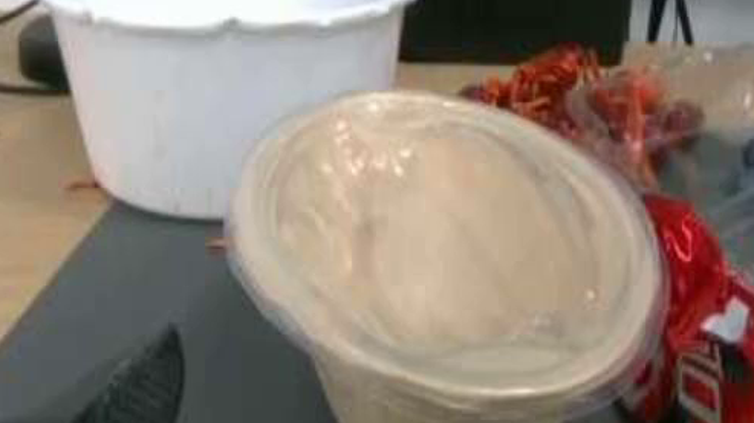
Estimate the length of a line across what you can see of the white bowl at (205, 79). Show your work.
Physical size ≈ 17.8 cm
Edges: (69, 79), (392, 79)
Size in the image = 392 − 69 = 323 px
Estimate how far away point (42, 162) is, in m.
0.482
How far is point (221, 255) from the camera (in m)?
0.387
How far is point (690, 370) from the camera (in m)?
0.257
